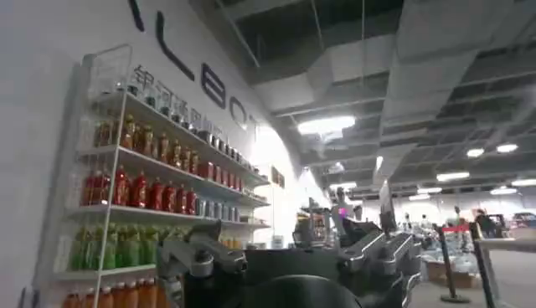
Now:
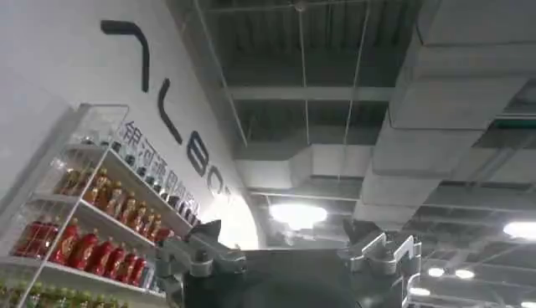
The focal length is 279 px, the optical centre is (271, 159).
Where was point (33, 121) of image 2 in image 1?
[47, 83]
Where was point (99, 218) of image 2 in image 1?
[141, 162]
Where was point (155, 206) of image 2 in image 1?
[188, 142]
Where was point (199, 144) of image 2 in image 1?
[212, 76]
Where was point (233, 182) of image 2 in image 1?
[255, 108]
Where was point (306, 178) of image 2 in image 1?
[327, 88]
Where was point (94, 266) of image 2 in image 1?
[152, 203]
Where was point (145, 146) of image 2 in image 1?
[160, 88]
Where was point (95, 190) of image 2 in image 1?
[129, 136]
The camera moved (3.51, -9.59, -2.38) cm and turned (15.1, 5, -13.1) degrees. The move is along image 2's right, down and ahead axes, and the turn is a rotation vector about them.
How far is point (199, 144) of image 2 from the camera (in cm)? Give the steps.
In image 1: (212, 76)
Lens distortion: small
With the camera's turn undone = (212, 76) rotated by (-15.1, -5, 13.1) degrees = (201, 137)
Parallax in y = 137 - 144 = -7 px, too small to triangulate
Depth by eye ~ 364.6 cm
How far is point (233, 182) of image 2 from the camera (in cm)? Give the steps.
In image 1: (255, 108)
Lens distortion: small
With the camera's turn undone = (255, 108) rotated by (-15.1, -5, 13.1) degrees = (234, 176)
Parallax in y = 176 - 182 = -6 px, too small to triangulate
Depth by eye ~ 508.8 cm
